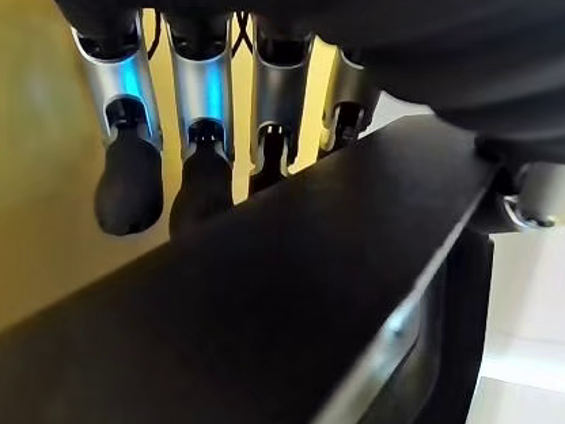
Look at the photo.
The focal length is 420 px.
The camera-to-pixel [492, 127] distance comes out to 7.7 cm.
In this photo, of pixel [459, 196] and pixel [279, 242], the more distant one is pixel [459, 196].
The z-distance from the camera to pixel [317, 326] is 6.1 cm.
